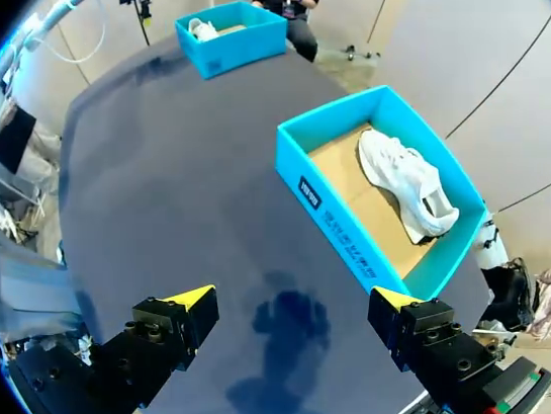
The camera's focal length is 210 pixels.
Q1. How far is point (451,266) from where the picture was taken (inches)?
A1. 10.3in

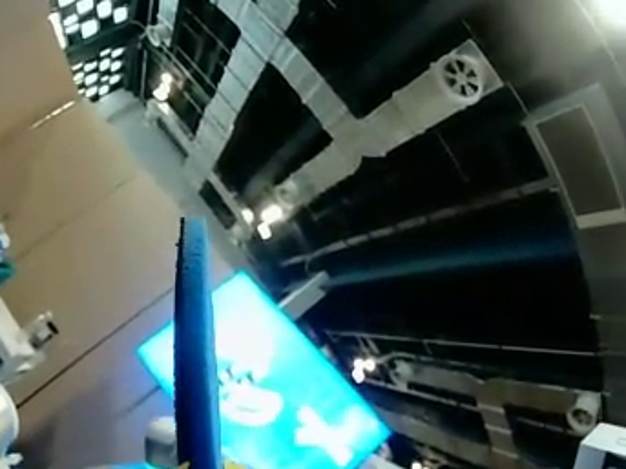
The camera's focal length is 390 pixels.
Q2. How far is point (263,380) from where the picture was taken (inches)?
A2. 60.4in

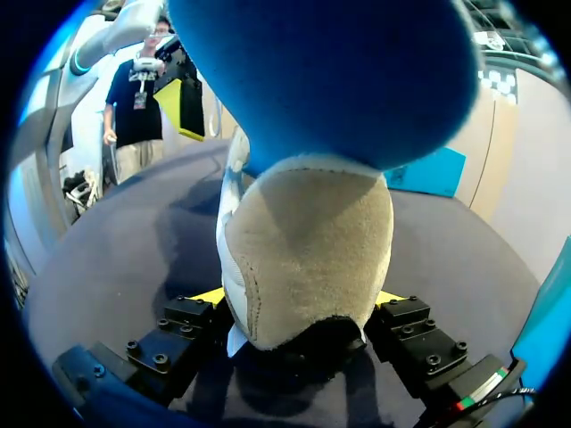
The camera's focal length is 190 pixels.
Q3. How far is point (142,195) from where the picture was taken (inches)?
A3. 10.4in

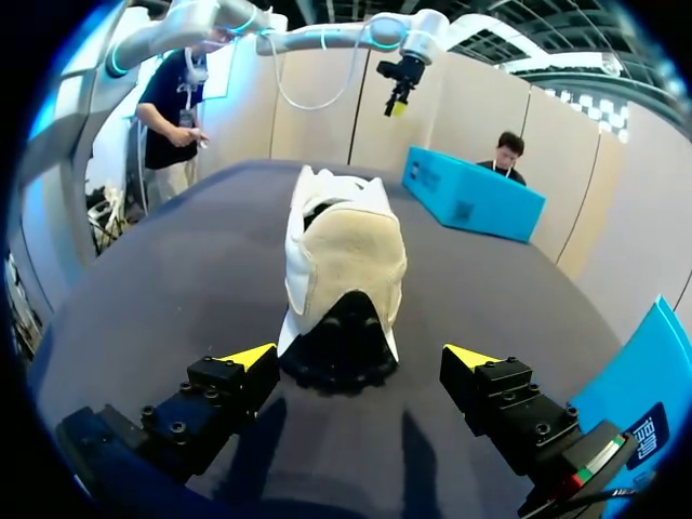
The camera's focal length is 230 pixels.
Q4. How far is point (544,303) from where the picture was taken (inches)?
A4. 11.1in

